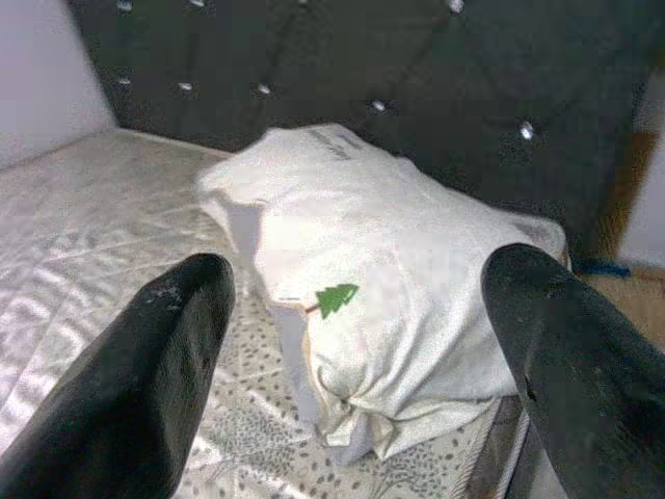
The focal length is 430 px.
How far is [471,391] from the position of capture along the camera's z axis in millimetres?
454

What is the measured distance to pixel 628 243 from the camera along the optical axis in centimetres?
75.2

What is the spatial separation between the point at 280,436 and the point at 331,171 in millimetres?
342

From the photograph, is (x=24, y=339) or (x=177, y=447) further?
(x=24, y=339)

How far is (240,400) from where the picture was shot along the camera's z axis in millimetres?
499

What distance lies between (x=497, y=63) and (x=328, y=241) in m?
0.402

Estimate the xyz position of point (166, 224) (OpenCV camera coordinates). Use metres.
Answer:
(-0.333, -0.050, 0.835)

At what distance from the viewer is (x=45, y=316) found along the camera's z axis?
0.647 m

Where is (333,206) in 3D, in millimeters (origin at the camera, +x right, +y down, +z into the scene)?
(-3, -54, 532)

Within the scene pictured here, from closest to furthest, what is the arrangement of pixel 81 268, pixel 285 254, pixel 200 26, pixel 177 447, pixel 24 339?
pixel 177 447 → pixel 285 254 → pixel 24 339 → pixel 81 268 → pixel 200 26

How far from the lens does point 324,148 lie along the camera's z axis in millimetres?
649

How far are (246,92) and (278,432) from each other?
2.455 ft

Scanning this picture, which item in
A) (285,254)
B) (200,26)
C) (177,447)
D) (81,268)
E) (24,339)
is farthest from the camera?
(200,26)

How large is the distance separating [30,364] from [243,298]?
11.60 inches

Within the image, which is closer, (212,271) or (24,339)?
(212,271)

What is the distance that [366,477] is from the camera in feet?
1.369

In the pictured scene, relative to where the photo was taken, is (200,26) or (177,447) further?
(200,26)

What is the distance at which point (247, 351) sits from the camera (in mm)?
558

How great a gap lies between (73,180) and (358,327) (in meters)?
0.938

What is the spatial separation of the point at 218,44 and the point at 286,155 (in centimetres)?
42.8

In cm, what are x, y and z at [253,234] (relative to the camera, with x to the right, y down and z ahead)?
(-11.4, -2.0, 58.8)

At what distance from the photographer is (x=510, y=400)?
478 millimetres

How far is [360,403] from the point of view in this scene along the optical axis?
421mm
